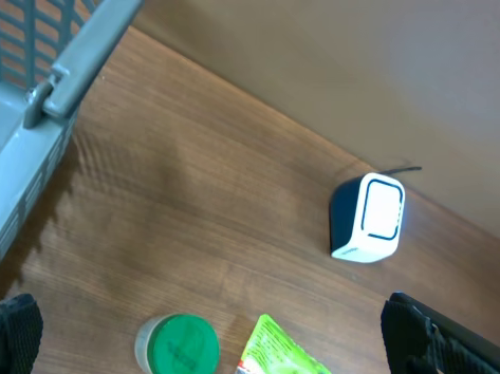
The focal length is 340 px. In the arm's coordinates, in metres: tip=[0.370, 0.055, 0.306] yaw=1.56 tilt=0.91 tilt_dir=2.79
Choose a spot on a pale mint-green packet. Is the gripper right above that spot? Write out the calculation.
Pale mint-green packet: at (274, 359)
Where the gripper would land: (95, 323)
Gap right in the picture: about 0.211 m
Gap up in the picture: about -0.040 m
Picture right, in the arm's axes = (cos(yaw), sin(yaw)) = (cos(1.56), sin(1.56)) = (0.011, 1.000)
Picture up, in the arm's axes = (-sin(yaw), cos(yaw)) = (-1.000, 0.011)
Move = gap right * picture right + gap up * picture up = 0.211 * (0.011, 1.000) + (-0.040) * (-1.000, 0.011) = (0.042, 0.211) m
Goal = tip + move = (0.370, 0.055) + (0.042, 0.211) = (0.412, 0.266) m
Distance to move = sqrt(0.042^2 + 0.211^2) = 0.215 m
Lined up (within 0.02 m)? 0.215 >= 0.02, so no
